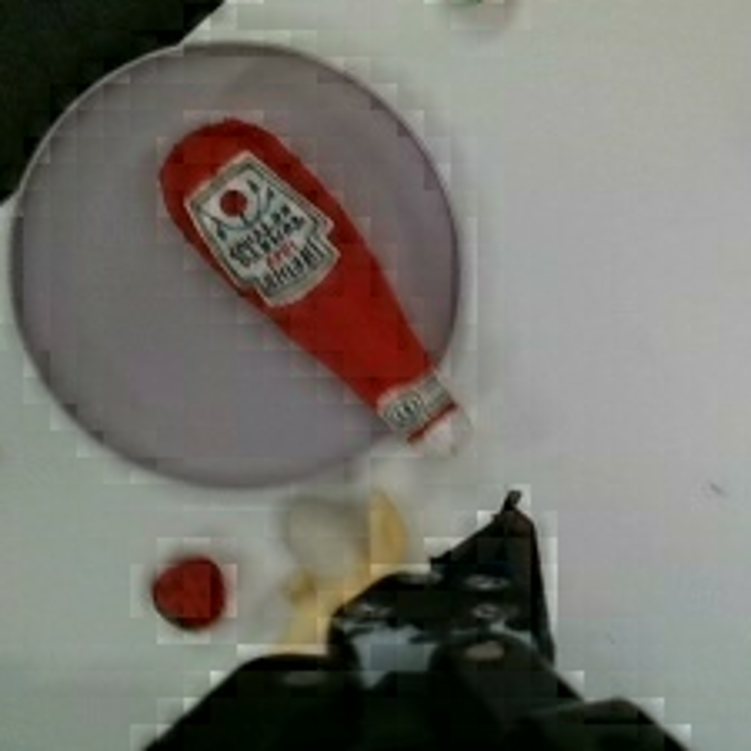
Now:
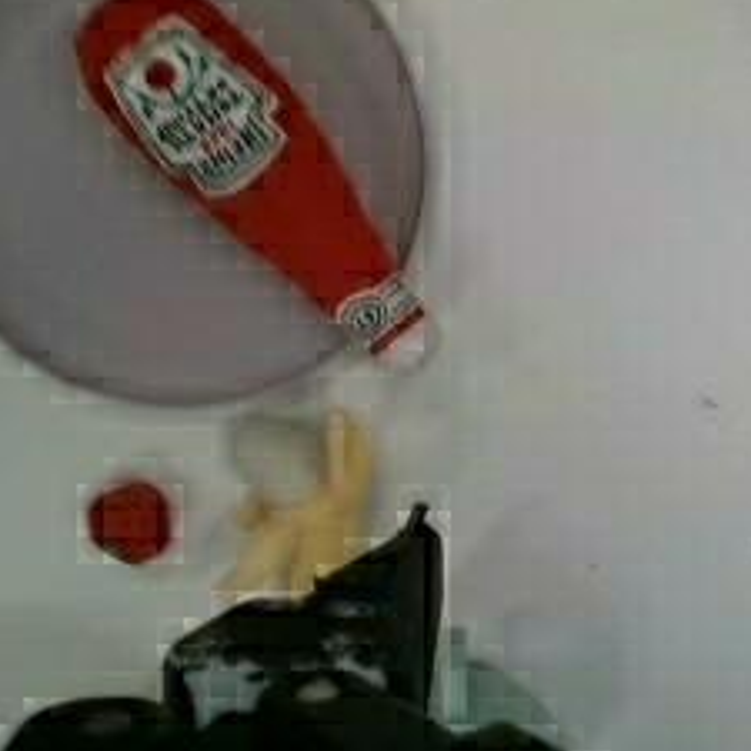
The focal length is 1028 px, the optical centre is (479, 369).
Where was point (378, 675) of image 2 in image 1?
on the gripper
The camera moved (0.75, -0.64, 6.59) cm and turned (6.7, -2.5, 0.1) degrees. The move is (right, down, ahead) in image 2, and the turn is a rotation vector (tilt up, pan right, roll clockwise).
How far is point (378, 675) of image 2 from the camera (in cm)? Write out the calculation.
Match in image 1: it moves with the camera, so can't triangulate
Estimated depth ≈ 10.9 cm
